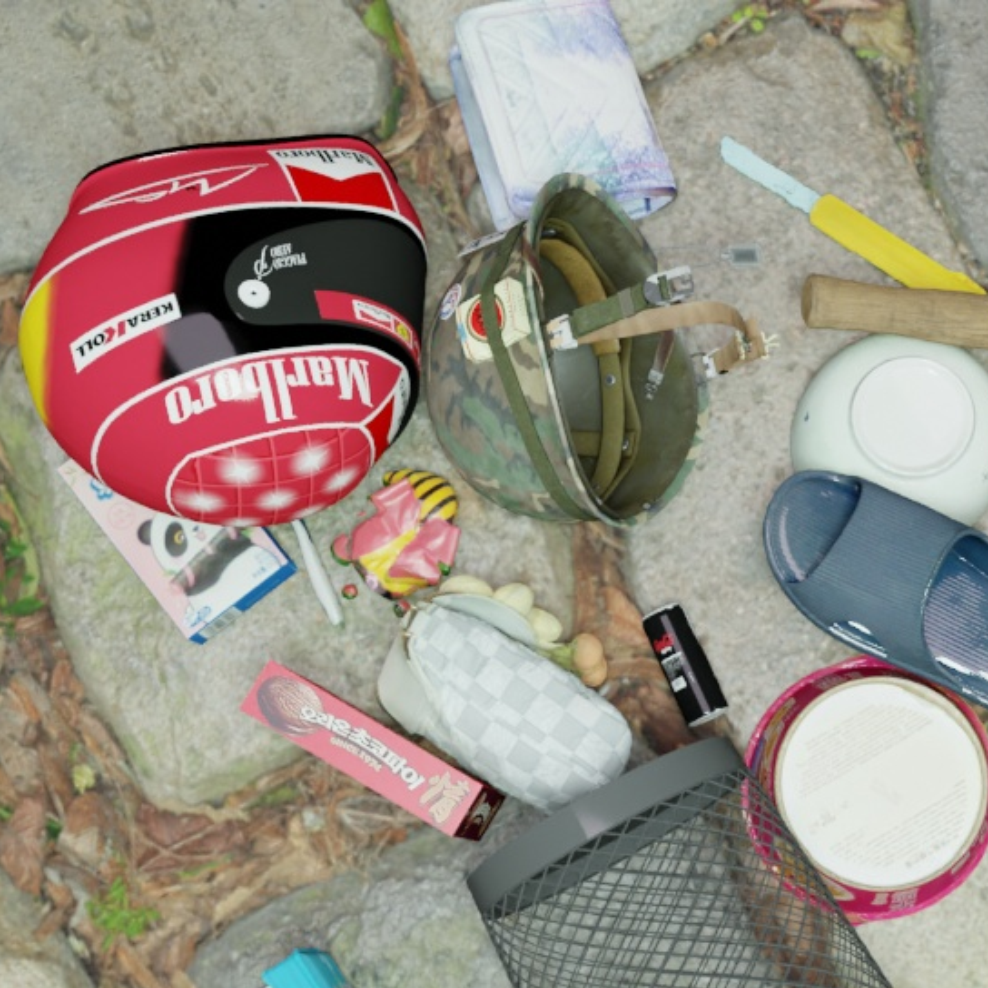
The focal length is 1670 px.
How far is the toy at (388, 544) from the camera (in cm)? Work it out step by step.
Opposite edges: (451, 482), (368, 584)
True size: about 9.0 cm
Apparent size = sqrt((451 - 368)^2 + (584 - 482)^2) = 132 px
Depth = focal length * true size / apparent size = 1670 * 9.0 / 132 = 113.9 cm
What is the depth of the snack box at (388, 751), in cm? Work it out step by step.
Opposite edges: (254, 684), (491, 825)
True size: about 17.8 cm
Apparent size = sqrt((491 - 254)^2 + (825 - 684)^2) = 276 px
Depth = focal length * true size / apparent size = 1670 * 17.8 / 276 = 107.7 cm
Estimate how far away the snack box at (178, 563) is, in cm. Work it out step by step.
Opposite edges: (69, 460), (208, 640)
True size: about 15.6 cm
Apparent size = sqrt((208 - 69)^2 + (640 - 460)^2) = 227 px
Depth = focal length * true size / apparent size = 1670 * 15.6 / 227 = 114.8 cm
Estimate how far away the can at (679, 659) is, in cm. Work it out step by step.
Opposite edges: (659, 608), (711, 724)
True size: about 8.6 cm
Apparent size = sqrt((711 - 659)^2 + (724 - 608)^2) = 127 px
Depth = focal length * true size / apparent size = 1670 * 8.6 / 127 = 113.1 cm
